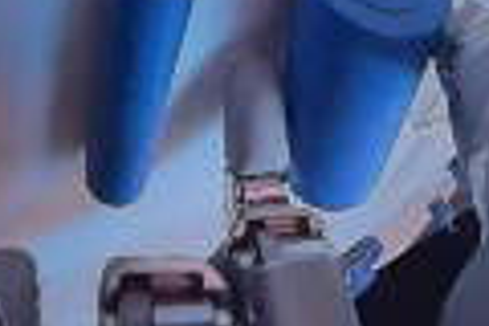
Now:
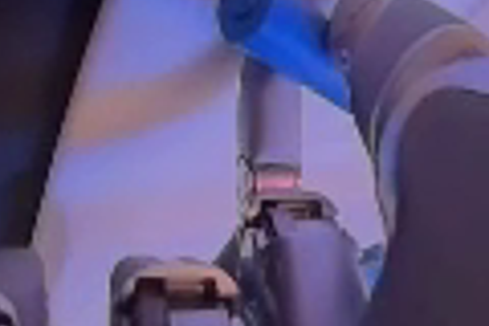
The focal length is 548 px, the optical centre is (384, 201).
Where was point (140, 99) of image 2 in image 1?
[20, 191]
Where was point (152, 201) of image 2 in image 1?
[82, 278]
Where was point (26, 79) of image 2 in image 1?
out of view
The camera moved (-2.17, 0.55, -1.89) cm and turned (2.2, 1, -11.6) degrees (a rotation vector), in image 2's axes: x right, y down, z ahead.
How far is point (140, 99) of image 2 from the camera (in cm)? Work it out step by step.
Same point in image 1: (20, 191)
Lens distortion: too large to triangulate
Estimated depth ≈ 12.2 cm
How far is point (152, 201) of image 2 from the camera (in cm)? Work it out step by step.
Same point in image 1: (82, 278)
Lens distortion: too large to triangulate
Estimated depth ≈ 16.6 cm
